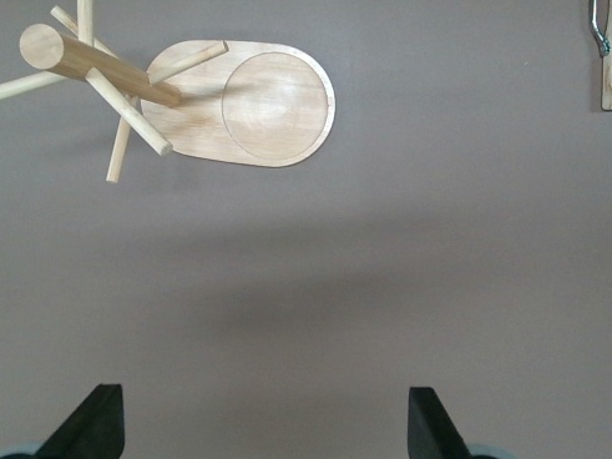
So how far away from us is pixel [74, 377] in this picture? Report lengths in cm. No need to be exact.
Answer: 60
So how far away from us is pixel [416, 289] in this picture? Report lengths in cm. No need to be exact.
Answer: 59
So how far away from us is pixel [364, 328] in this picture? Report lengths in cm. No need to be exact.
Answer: 60
